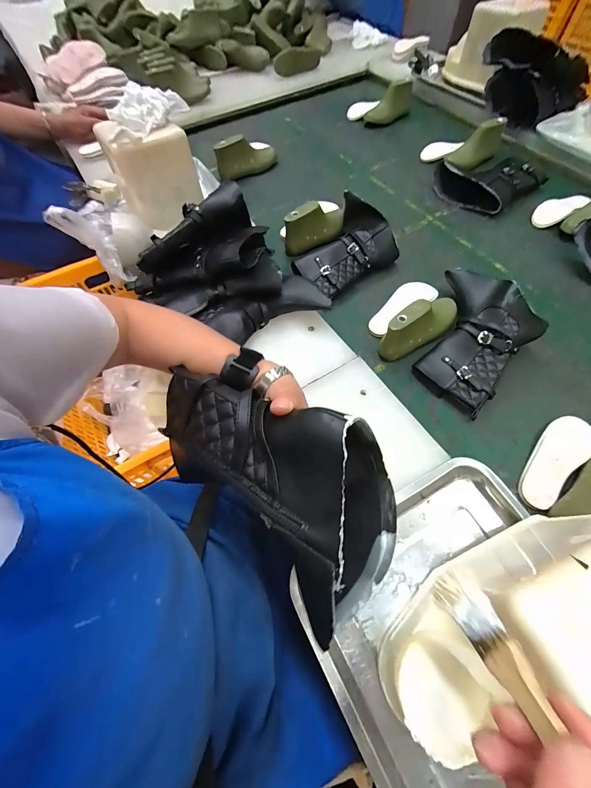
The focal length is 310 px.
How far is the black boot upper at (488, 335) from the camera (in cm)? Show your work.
Edge pixels: (513, 281), (429, 385)
Actual size: about 23.1 cm
Apparent size = sqrt((513 - 429)^2 + (385 - 281)^2) = 134 px
Depth = focal length * actual size / apparent size = 310 * 23.1 / 134 = 53.4 cm
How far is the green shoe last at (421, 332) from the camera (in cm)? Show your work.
Edge pixels: (378, 348), (456, 304)
Actual size: about 15.8 cm
Apparent size = sqrt((456 - 378)^2 + (348 - 304)^2) = 90 px
Depth = focal length * actual size / apparent size = 310 * 15.8 / 90 = 54.4 cm
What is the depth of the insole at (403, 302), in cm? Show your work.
Edge pixels: (369, 330), (432, 286)
Actual size: about 15.0 cm
Apparent size = sqrt((432 - 369)^2 + (330 - 286)^2) = 77 px
Depth = focal length * actual size / apparent size = 310 * 15.0 / 77 = 60.4 cm
